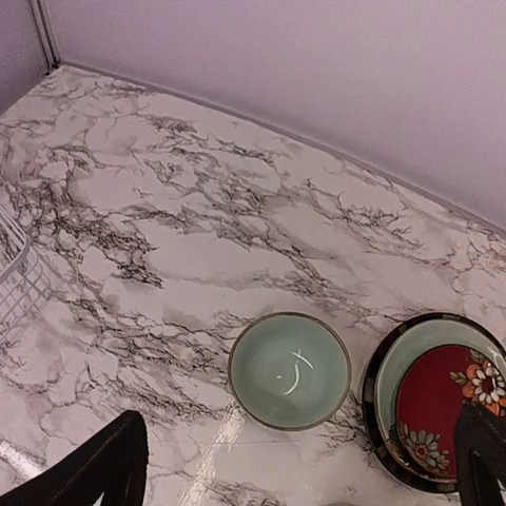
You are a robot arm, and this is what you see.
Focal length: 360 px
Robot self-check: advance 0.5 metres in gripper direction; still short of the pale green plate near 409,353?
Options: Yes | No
No
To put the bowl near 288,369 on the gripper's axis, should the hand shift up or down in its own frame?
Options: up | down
down
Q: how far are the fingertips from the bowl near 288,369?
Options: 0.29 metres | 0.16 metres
0.29 metres
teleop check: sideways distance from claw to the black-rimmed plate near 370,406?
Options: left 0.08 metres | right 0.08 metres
right 0.08 metres
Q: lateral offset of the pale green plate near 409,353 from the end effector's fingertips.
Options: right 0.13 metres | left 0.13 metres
right 0.13 metres
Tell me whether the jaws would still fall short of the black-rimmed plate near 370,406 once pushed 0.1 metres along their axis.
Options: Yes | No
Yes
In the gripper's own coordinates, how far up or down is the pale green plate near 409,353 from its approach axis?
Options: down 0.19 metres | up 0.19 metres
down 0.19 metres
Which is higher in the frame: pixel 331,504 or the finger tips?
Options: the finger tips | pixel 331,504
the finger tips
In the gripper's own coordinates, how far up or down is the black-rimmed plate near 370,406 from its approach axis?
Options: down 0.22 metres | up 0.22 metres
down 0.22 metres
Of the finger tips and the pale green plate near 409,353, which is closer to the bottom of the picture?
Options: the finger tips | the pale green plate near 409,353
the finger tips
